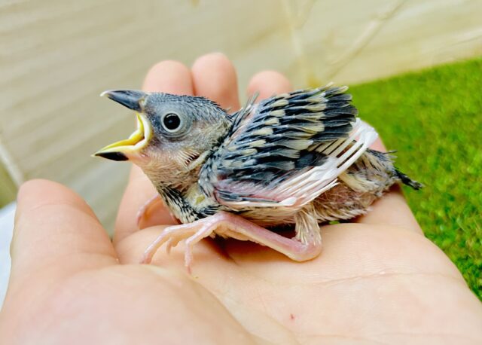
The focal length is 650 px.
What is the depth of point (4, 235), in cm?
20.2
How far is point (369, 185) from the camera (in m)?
0.17
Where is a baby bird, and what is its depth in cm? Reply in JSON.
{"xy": [255, 166], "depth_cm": 14.5}
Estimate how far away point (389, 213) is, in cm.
17.3
